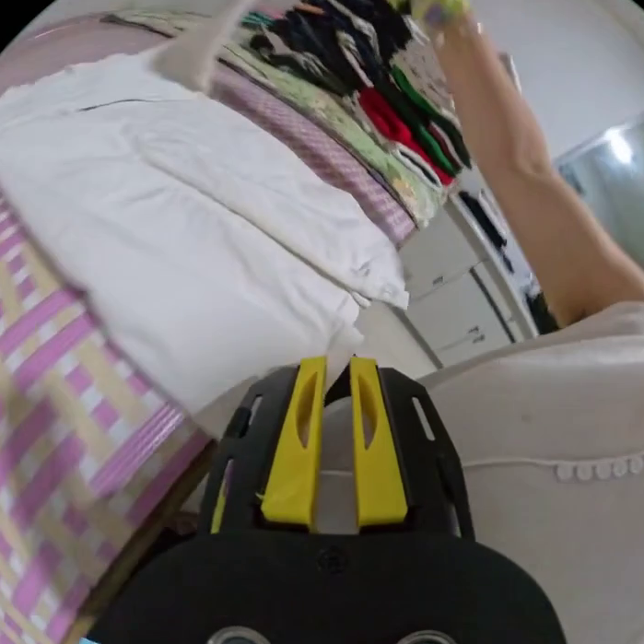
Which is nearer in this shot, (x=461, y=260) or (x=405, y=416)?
(x=405, y=416)

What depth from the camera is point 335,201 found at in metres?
0.322

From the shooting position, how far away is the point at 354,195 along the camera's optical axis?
1.355 feet

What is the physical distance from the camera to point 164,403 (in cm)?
12.9

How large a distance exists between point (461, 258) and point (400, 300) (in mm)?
1346

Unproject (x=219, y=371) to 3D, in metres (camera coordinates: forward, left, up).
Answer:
(0.158, 0.066, -0.030)

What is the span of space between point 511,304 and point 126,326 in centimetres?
176.0

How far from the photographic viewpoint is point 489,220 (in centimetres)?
128.5

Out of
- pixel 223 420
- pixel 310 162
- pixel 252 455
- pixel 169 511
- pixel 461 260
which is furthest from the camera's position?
pixel 461 260

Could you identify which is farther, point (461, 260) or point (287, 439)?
point (461, 260)

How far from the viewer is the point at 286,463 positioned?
70 millimetres

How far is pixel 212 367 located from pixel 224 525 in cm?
11.5

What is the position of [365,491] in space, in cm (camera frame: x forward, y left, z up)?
(6.0, -1.1, -4.6)

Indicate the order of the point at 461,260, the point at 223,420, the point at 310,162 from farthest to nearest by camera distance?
the point at 461,260
the point at 310,162
the point at 223,420

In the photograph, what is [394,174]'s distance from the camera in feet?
1.727

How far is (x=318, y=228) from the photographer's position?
0.277 metres

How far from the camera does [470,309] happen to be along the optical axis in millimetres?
1500

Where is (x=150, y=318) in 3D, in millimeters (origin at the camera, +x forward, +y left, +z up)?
(145, 108, 5)

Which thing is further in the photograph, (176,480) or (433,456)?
(176,480)

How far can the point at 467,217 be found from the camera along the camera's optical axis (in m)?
1.226

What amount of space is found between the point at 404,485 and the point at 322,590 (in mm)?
36

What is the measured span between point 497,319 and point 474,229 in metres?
0.605

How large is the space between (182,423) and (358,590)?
0.130 meters
